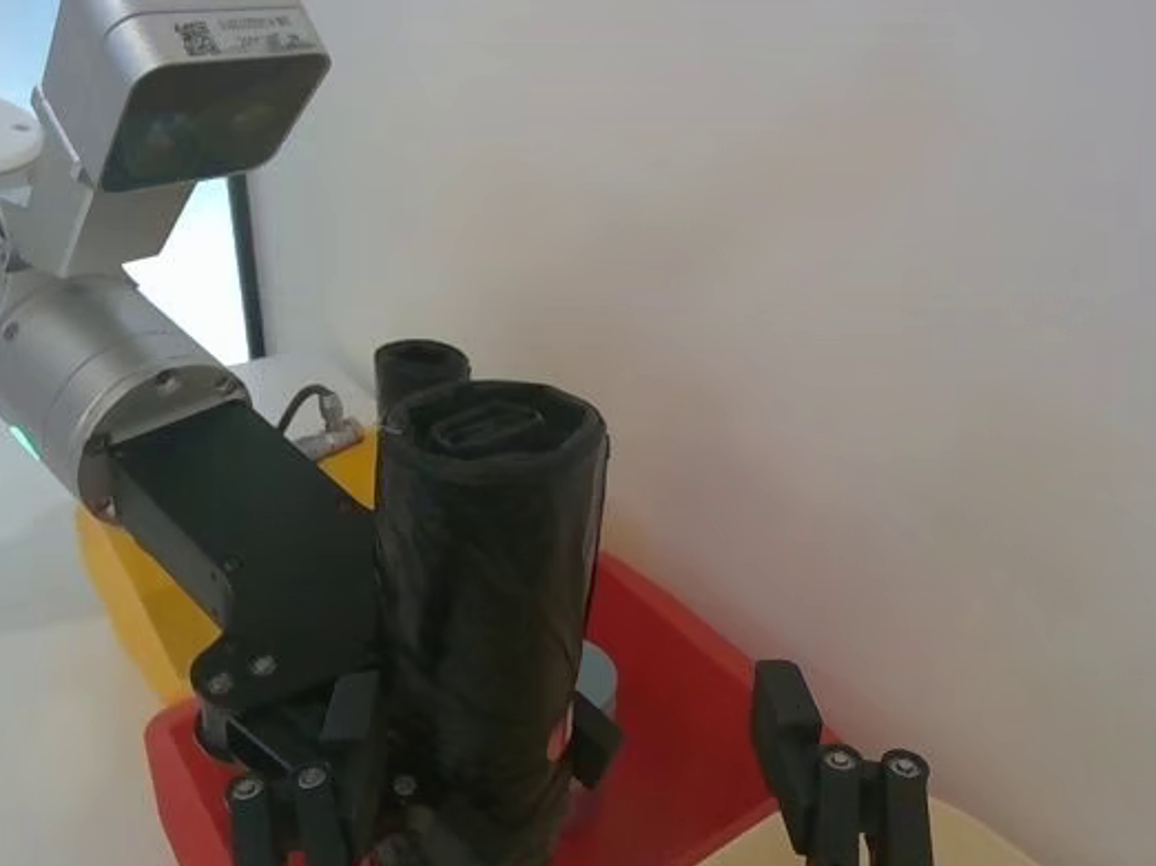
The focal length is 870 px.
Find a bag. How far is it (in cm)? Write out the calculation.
Location: (486, 599)
Edge pixels: (384, 622), (586, 627)
Size in the image = √((586 − 384)² + (627 − 622)²) = 202 px
Actual size ≈ 3.9 cm
Distance from the camera = focal length × actual size ÷ size in the image = 870 × 3.9 ÷ 202 = 16.8 cm
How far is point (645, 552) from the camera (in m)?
0.497
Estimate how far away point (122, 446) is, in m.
0.230
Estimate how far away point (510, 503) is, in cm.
14.3
